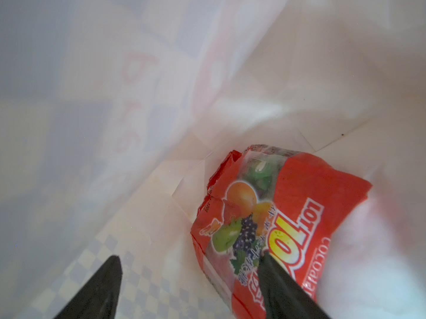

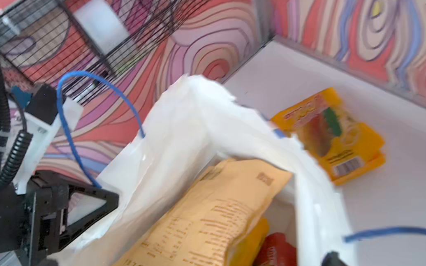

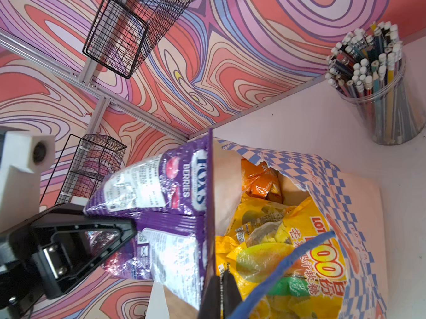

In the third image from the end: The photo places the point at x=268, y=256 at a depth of 9.6 cm.
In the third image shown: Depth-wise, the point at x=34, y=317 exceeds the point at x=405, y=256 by 33.5 cm.
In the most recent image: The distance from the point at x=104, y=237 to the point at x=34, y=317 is 70.7 cm.
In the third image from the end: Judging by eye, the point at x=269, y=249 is 17.4 cm from the camera.
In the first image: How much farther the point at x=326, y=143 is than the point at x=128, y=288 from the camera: 6.9 cm.
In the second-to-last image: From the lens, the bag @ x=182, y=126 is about 37.7 cm away.
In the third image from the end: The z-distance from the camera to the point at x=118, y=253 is 18.4 cm.
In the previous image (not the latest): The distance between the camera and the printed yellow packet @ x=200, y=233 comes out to 33.7 cm.
